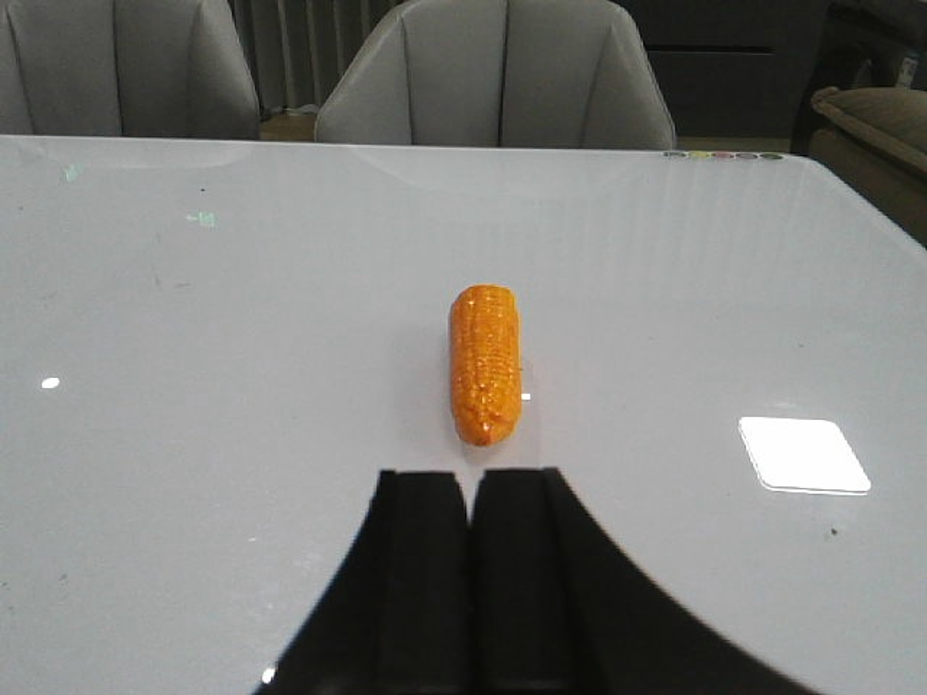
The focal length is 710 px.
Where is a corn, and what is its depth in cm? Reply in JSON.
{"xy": [485, 362], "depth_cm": 38.9}
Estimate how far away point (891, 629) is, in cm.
29.3
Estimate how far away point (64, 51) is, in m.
1.087
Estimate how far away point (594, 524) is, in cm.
9.5
